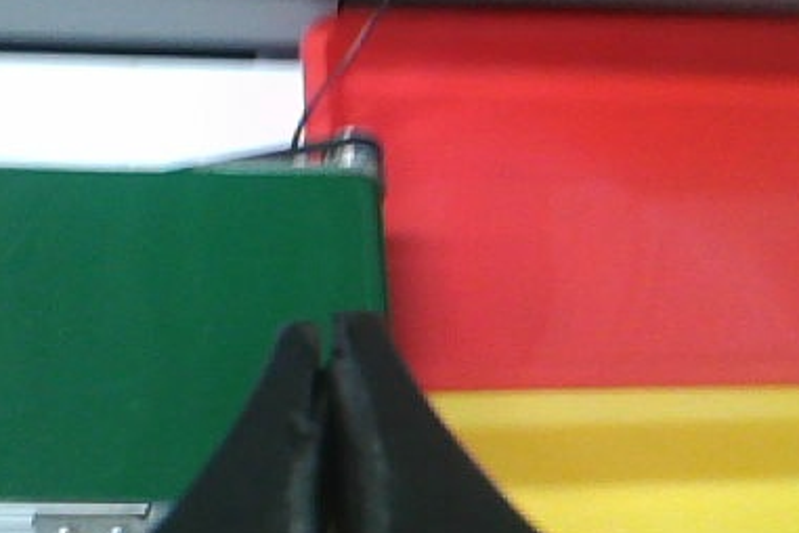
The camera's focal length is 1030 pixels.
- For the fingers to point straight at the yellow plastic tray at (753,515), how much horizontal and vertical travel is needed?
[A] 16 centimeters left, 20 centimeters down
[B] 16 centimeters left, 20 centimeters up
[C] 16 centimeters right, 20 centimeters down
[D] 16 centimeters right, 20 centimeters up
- C
